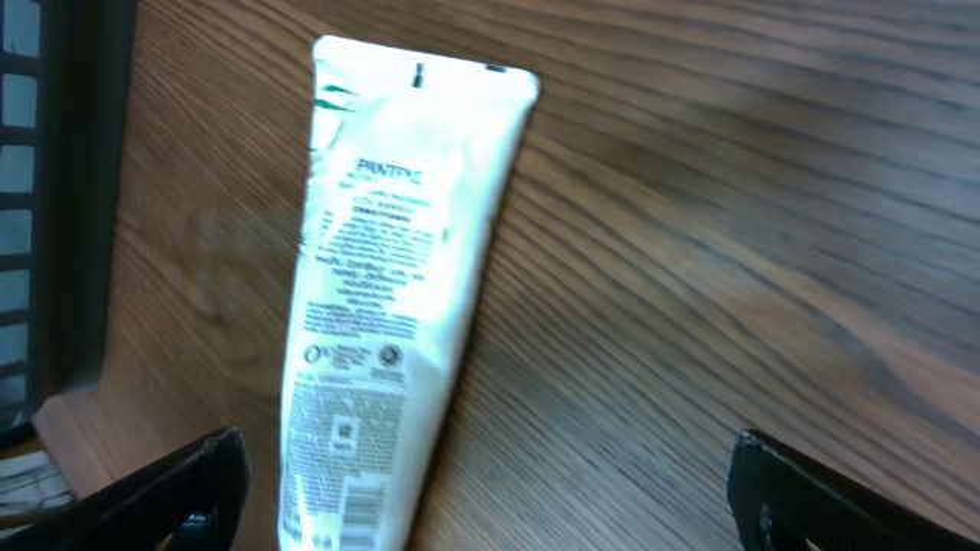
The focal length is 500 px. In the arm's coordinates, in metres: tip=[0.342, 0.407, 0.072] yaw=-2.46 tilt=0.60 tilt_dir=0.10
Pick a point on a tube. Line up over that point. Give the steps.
Tube: pixel (420, 114)
Where the gripper would land: (604, 357)
Gap right in the picture ~ -0.058 m
Gap up in the picture ~ 0.079 m
Picture right, in the arm's axes = (cos(yaw), sin(yaw)) = (cos(-2.46), sin(-2.46)) = (-0.777, -0.630)
Picture up, in the arm's axes = (-sin(yaw), cos(yaw)) = (0.630, -0.777)
Move = gap right * picture right + gap up * picture up = -0.058 * (-0.777, -0.630) + 0.079 * (0.630, -0.777) = (0.095, -0.025) m
New position = tip + move = (0.342, 0.407) + (0.095, -0.025) = (0.437, 0.382) m
Distance to move = sqrt(0.095**2 + (-0.025)**2) = 0.098 m
Lined up to begin with (within 0.02 m)? 0.098 >= 0.02, so no
